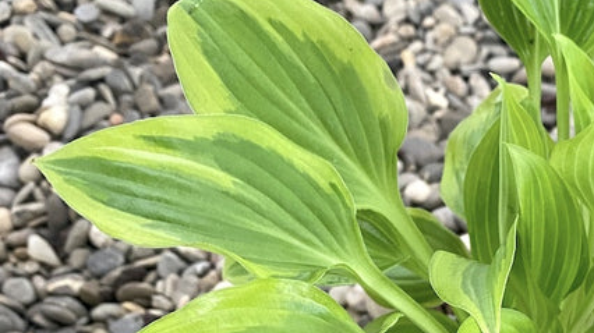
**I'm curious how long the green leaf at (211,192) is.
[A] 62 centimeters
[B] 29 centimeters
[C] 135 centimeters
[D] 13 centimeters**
D

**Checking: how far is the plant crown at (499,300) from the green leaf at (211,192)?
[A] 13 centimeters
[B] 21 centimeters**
A

